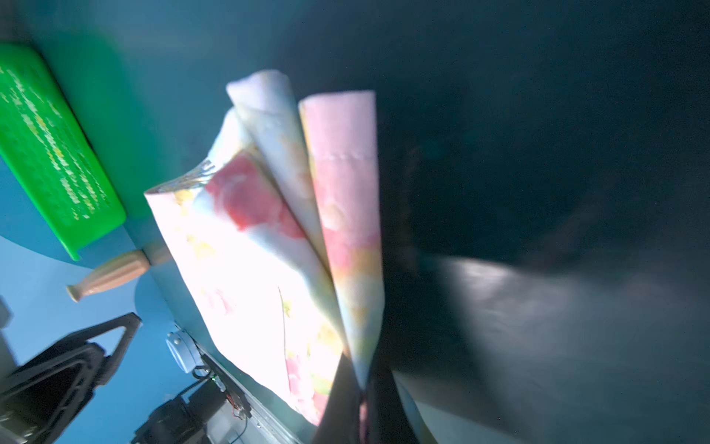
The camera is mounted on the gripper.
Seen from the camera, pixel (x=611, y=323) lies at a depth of 7.4 cm.
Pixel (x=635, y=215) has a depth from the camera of 6.2 cm.
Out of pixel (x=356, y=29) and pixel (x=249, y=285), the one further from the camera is pixel (x=249, y=285).
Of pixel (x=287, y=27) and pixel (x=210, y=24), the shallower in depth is pixel (x=287, y=27).
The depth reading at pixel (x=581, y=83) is 5.9 cm.
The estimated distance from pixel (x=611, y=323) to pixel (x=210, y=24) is 20.2 cm.
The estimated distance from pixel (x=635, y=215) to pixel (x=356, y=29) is 9.4 cm.
